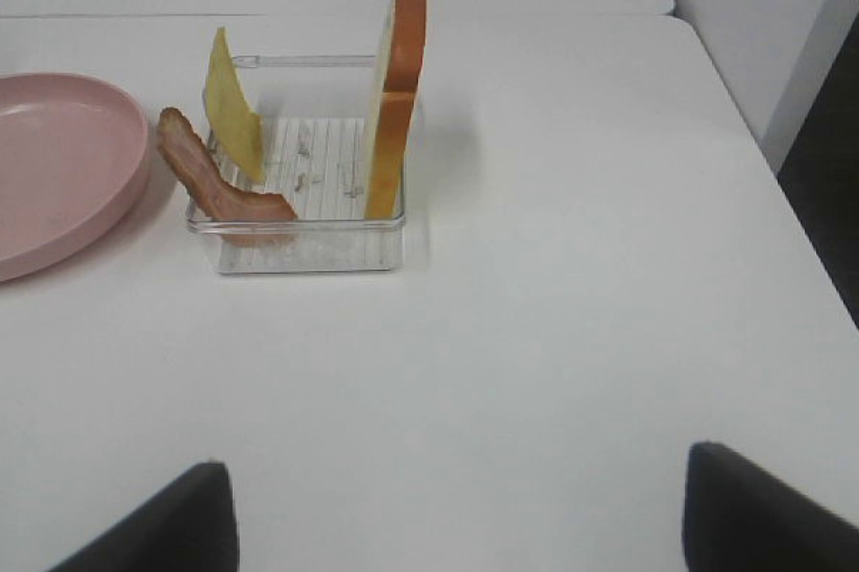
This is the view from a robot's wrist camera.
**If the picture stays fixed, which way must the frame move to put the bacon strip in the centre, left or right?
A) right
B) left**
B

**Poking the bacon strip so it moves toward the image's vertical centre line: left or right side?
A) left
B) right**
A

